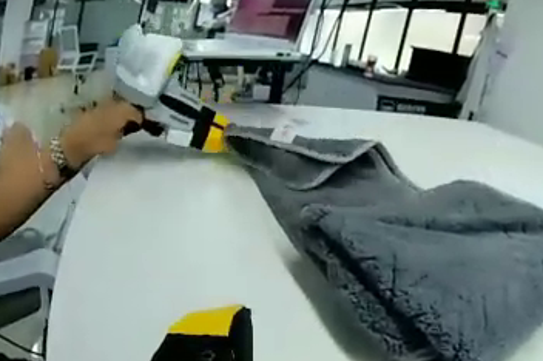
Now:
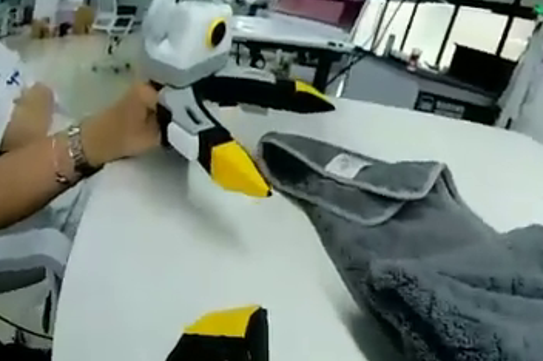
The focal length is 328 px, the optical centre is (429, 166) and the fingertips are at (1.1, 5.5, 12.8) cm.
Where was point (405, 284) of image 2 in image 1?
[322, 217]
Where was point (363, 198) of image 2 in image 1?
[302, 166]
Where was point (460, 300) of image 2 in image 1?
[369, 227]
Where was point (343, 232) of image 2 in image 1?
[286, 197]
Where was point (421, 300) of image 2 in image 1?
[333, 226]
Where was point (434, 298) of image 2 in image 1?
[344, 224]
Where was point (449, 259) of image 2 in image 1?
[371, 207]
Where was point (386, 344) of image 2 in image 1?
[316, 274]
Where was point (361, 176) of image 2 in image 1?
[297, 142]
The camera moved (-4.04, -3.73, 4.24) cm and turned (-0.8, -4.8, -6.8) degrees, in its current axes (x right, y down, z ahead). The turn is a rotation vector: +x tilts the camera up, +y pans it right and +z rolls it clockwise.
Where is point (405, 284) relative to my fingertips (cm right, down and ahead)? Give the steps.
In image 1: (322, 217)
Lens distortion: small
Without the rotation = (322, 217) rotated by (0.8, 4.8, 6.8) degrees = (347, 200)
Parallax in y = 200 − 284 = -84 px
Pixels from centre = 200 − 166 = 34 px
Depth = (focal length × move down − pixels from centre × move ahead) / parallax = (328 × (-3.73) − 34 × 4.24) / (-84) = (-1223.44 − 144.16) / (-84) = -1367.6 / (-84) = 16.3 cm
Right of the camera ≈ -1.2 cm
Down from the camera ≈ 6.1 cm
From the fingertips = (right, down, depth) − fingertips = (-1.2, 6.1, 16.3) − (1.1, 5.5, 12.8) = (-2.3, 0.6, 3.5) cm
Between the fingers? no
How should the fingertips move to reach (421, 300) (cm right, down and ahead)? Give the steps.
In image 1: (333, 226)
Lens distortion: small
Without the rotation = (333, 226) rotated by (0.8, 4.8, 6.8) degrees = (356, 210)
Parallax in y = 210 − 300 = -90 px
Pixels from centre = 210 − 166 = 44 px
Depth = (focal length × move down − pixels from centre × move ahead) / parallax = (328 × (-3.73) − 44 × 4.24) / (-90) = (-1223.44 − 186.56) / (-90) = -1410 / (-90) = 15.7 cm
Right of the camera ≈ -0.4 cm
Down from the camera ≈ 6.8 cm
From the fingertips = (right, down, depth) − fingertips = (-0.4, 6.8, 15.7) − (1.1, 5.5, 12.8) = (-1.5, 1.3, 2.9) cm
Between the fingers? no
